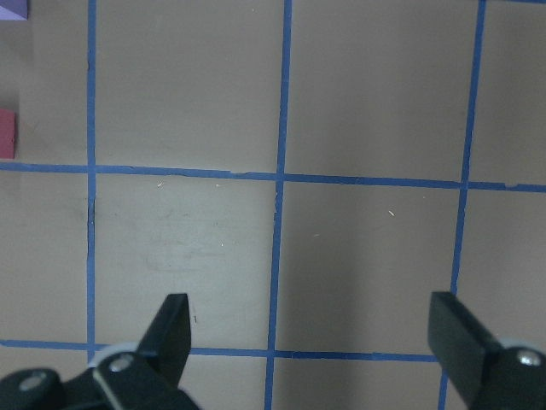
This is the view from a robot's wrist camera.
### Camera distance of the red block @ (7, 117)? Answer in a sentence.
From the viewpoint of this photo, the red block @ (7, 117) is 481 mm away.

